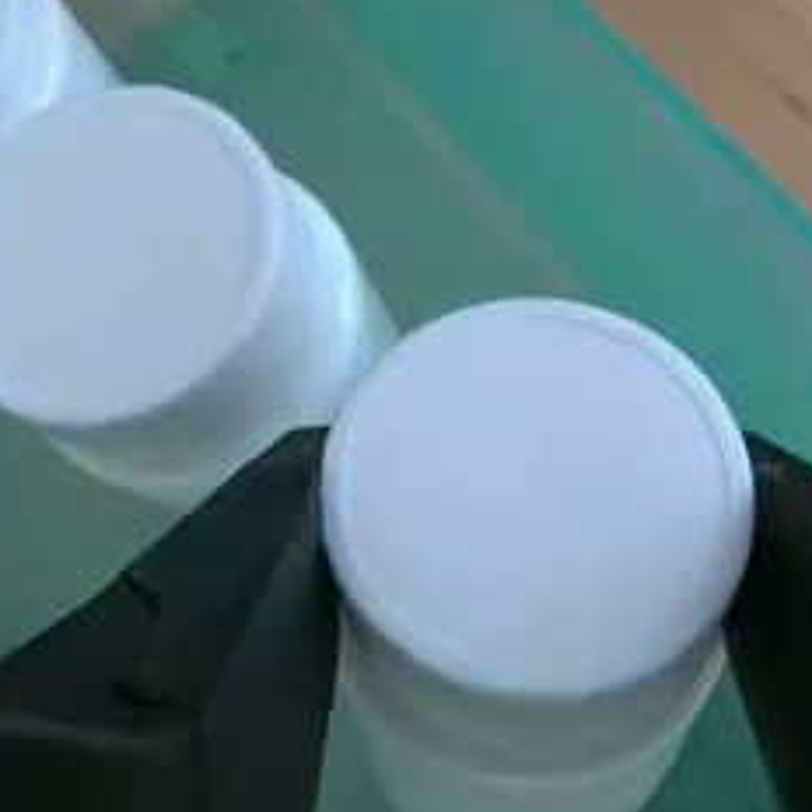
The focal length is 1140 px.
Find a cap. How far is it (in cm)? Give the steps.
Pixel: (533, 463)
Edges: (323, 500), (750, 500)
Apparent size = 750 − 323 = 427 px
Actual size ≈ 3.4 cm
Depth = focal length × actual size / apparent size = 1140 × 3.4 / 427 = 9.1 cm
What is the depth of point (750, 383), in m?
0.17
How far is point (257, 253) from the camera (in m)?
0.11
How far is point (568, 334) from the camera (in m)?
0.10
